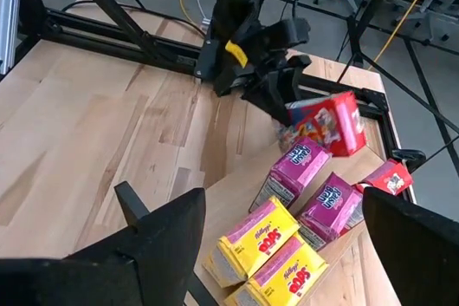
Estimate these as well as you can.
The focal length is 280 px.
Q1. Is the closest approach of the TCP's axis to the purple Raisin Bran box near (294, 170) within 5 cm? Answer yes or no.
A1. no

Q2. Please say distance from gripper finger tip until the yellow cereal box near (254, 240). (in centimeters) No need to be exact. Use a full sentence.
A2. The separation between the fingertips and the yellow cereal box near (254, 240) measures 15 cm.

Q3. How far away along the pointing direction is the purple Raisin Bran box near (294, 170) from the gripper fingertips in centimeters? No need to be exact. Use a full sentence.
A3. To be level with the purple Raisin Bran box near (294, 170), the gripper must still advance 18 cm.

